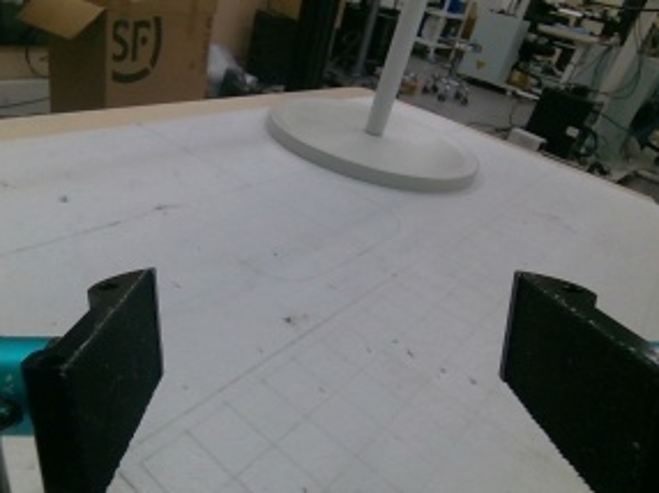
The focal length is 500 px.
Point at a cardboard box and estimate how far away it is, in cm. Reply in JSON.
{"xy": [130, 44], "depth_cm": 164.3}
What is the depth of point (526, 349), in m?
0.10
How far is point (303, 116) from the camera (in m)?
0.50
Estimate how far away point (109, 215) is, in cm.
28.6
